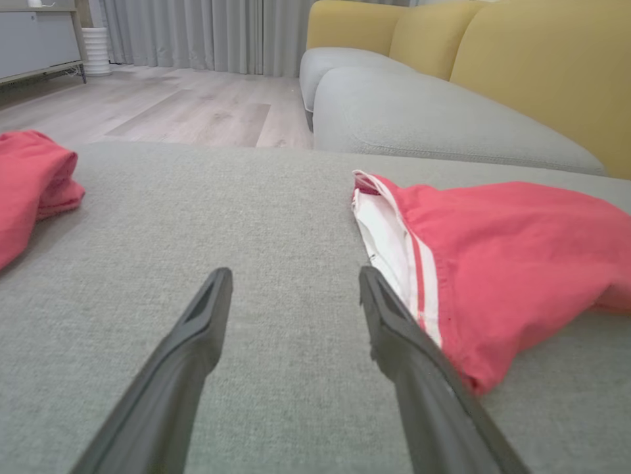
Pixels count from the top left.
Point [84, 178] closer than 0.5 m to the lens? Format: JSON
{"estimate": true}
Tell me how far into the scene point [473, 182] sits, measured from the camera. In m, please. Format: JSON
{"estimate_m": 0.357}
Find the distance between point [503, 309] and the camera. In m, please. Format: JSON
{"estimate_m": 0.169}
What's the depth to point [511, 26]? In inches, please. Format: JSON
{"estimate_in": 44.7}
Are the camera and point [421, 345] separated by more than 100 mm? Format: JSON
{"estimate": false}
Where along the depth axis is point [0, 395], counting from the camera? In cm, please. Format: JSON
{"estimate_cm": 13.0}
